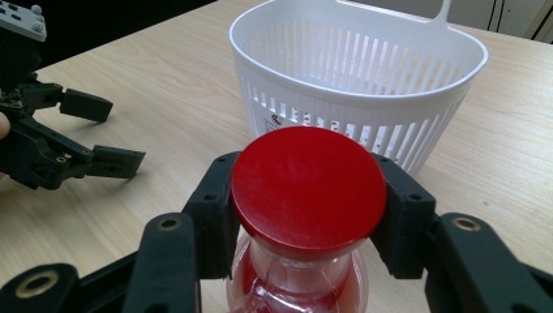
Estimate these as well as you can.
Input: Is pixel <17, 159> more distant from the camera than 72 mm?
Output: Yes
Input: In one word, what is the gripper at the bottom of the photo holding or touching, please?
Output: Bottle
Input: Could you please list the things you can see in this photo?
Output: A bottle with a red lid, a white plastic basket, a wooden-looking table and black gripper parts are in view.
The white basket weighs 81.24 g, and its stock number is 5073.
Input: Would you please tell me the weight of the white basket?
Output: It weighs 81.24 g.
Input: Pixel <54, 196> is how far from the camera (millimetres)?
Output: It's 226 mm away.
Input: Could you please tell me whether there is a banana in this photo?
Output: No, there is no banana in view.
